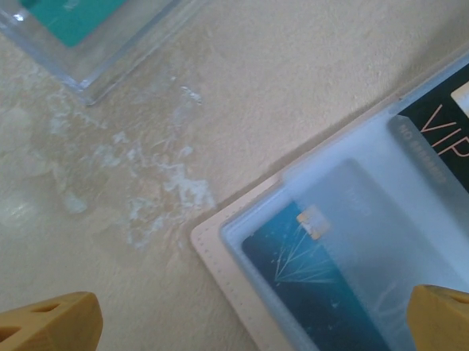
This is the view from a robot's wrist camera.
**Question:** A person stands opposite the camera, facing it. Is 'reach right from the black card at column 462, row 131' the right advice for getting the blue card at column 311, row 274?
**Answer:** yes

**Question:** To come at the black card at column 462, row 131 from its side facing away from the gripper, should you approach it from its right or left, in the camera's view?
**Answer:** right

